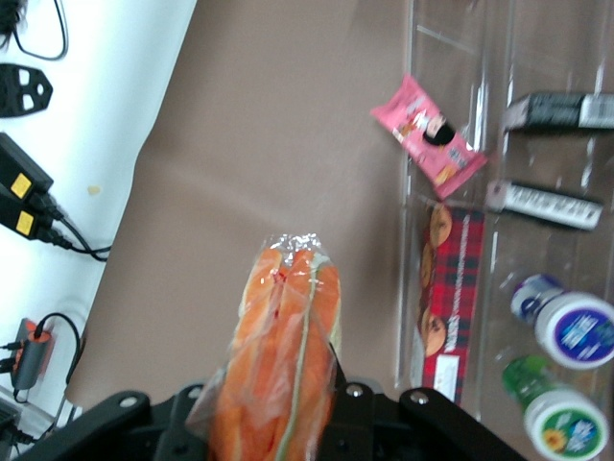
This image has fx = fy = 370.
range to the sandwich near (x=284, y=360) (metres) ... 0.120
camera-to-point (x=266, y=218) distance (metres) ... 0.489
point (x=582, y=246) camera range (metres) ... 0.415
